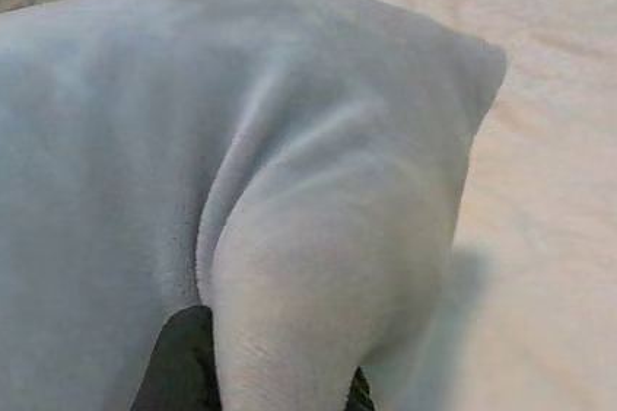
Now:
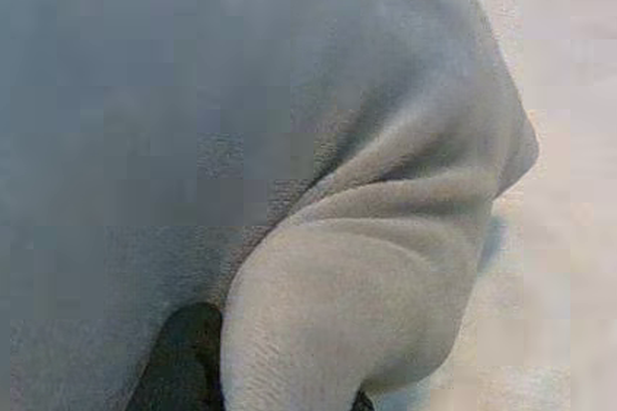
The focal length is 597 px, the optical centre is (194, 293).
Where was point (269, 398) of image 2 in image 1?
moved
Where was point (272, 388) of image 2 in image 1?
moved
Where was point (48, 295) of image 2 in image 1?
out of view
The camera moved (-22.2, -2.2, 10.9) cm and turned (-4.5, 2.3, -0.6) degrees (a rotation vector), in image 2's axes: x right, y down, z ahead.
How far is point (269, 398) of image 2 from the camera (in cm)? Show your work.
Match in image 1: it moved, so can't triangulate
Depth ≈ 6.4 cm
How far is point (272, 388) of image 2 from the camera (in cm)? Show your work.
Match in image 1: it moved, so can't triangulate
Depth ≈ 6.4 cm
